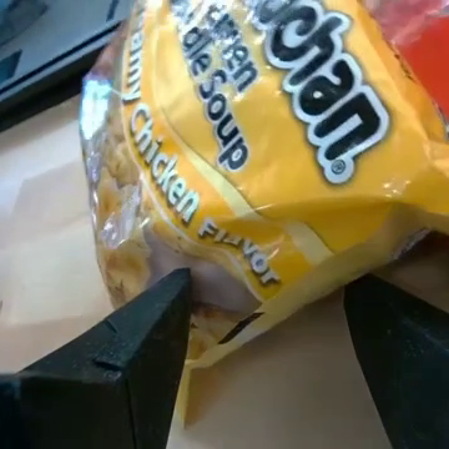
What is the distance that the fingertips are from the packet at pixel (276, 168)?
0.039 m.
